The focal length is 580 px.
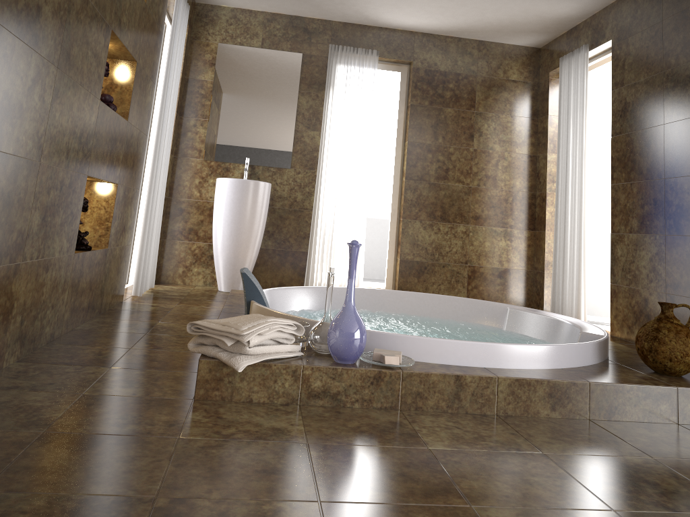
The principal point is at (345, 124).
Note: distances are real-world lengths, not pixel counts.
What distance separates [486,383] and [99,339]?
5.48 feet

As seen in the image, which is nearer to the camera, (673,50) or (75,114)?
(75,114)

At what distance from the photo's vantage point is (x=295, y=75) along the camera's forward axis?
17.5ft

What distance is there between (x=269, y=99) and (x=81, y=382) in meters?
3.53

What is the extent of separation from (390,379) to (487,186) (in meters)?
3.70

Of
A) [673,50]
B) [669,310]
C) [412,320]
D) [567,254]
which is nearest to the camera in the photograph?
[669,310]

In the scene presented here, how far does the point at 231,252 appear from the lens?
4.62 meters

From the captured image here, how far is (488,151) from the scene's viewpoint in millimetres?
5487

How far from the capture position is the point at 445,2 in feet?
15.9

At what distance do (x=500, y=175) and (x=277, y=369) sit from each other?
397 centimetres

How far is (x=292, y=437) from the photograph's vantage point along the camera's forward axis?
1589 millimetres

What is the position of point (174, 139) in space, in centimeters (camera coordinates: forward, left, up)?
(498, 146, -12)

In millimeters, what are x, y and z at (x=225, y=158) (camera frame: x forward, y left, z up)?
(5130, 1054, -298)

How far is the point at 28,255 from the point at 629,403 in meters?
2.20

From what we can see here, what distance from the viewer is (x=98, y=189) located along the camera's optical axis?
3.24 m

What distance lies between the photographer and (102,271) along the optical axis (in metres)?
3.15

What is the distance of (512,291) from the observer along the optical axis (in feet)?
17.4

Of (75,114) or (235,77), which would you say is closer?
(75,114)

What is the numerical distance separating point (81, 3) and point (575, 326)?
8.98 ft

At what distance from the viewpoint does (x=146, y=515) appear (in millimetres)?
1107

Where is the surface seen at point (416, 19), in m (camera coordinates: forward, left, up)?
(5.29, -0.65, 0.95)

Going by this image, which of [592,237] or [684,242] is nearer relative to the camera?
[684,242]

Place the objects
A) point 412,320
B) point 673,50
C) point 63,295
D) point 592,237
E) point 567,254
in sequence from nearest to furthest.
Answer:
point 63,295 < point 412,320 < point 673,50 < point 567,254 < point 592,237
